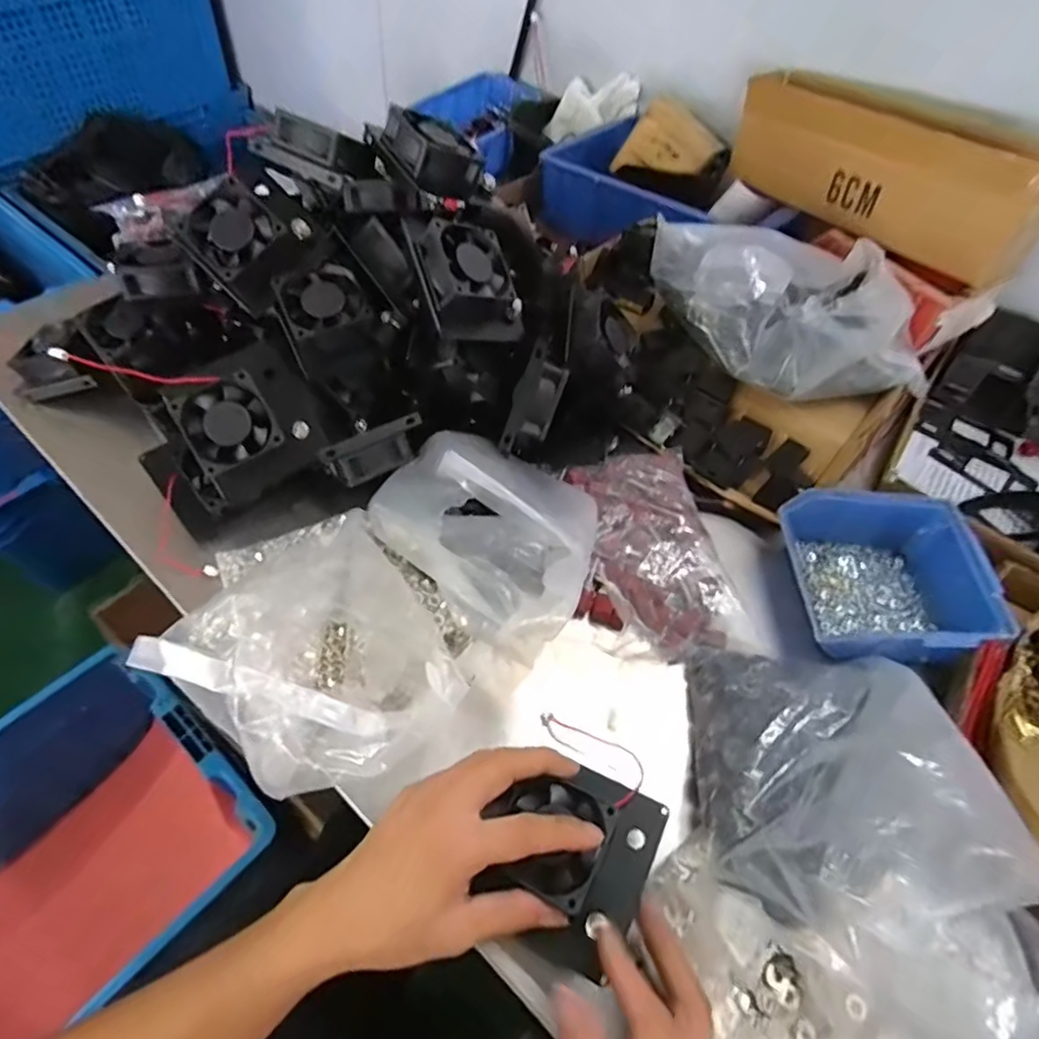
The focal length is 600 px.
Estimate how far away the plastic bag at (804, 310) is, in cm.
50.1
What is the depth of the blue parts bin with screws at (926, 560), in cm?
46.0
